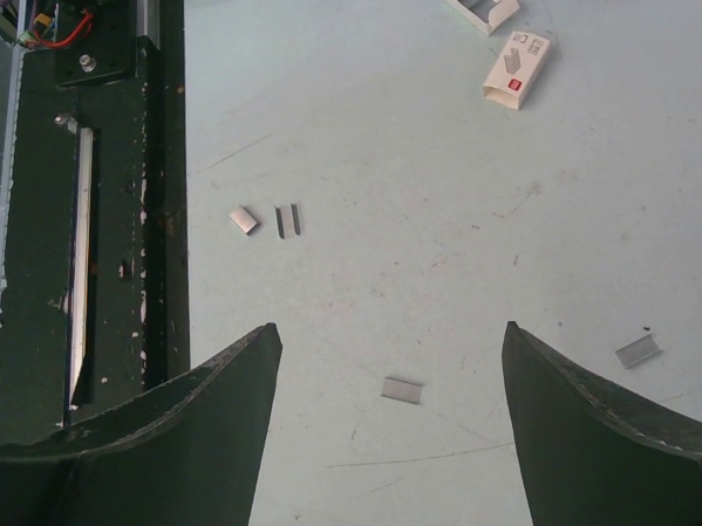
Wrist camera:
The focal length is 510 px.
The small white box at (x=516, y=69): left or right of the hand? -> right
After going 64 centimetres forward, am I still short of the small white box at (x=516, y=69)? (Y/N) -> N
